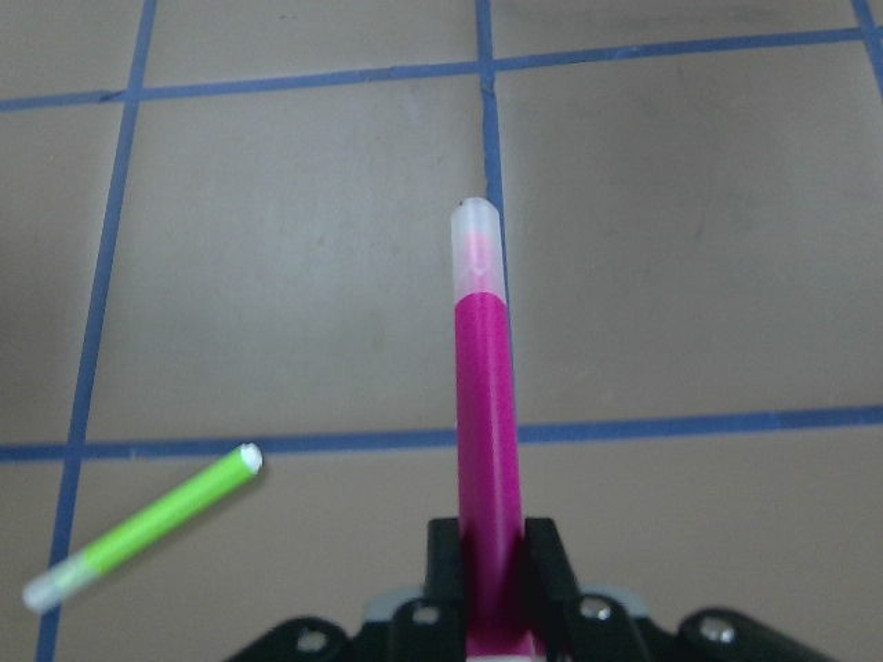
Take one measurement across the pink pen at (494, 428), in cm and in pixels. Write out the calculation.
Actual size ≈ 1.5 cm
Endpoints: (457, 431), (515, 427)
Size in the image = √((515 - 457)² + (431 - 427)²) = 58 px
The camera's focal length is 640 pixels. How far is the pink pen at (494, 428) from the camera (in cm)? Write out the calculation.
Depth = focal length × actual size / size in the image = 640 × 1.5 / 58 = 16.6 cm
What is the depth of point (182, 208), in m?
0.402
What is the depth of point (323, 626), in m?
0.110
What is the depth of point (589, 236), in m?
0.368
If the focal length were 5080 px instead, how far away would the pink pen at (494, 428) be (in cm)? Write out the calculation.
Depth = focal length × actual size / size in the image = 5080 × 1.5 / 58 = 131.4 cm
